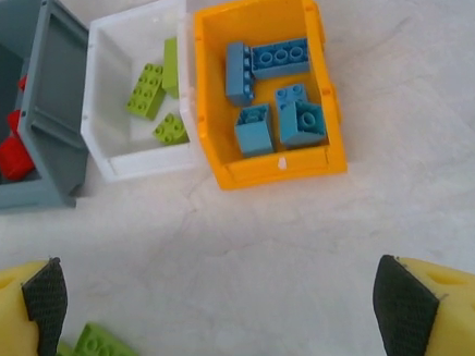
> Looking from the camera, where would a wedge on the lime green brick at [147, 94] stop it from drifting sideways into the small blue brick at [254, 132], right or left? Format: JSON
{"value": "right"}
> If this photo is mirrored horizontally, which side of the lime green brick at [147, 94] will the small blue brick at [254, 132] be on, right or left? Format: JSON
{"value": "left"}
